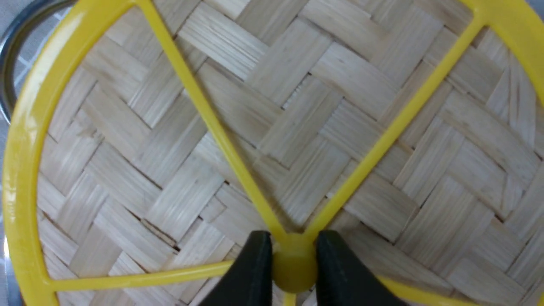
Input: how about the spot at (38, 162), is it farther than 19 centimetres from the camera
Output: No
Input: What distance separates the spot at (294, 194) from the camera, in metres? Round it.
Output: Roughly 0.13 metres
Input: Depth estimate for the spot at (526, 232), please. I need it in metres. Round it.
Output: Roughly 0.12 metres
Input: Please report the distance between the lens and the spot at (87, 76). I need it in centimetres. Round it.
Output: Roughly 14 centimetres
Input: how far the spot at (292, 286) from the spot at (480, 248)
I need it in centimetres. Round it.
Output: Roughly 6 centimetres
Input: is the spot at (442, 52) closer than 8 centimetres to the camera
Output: No
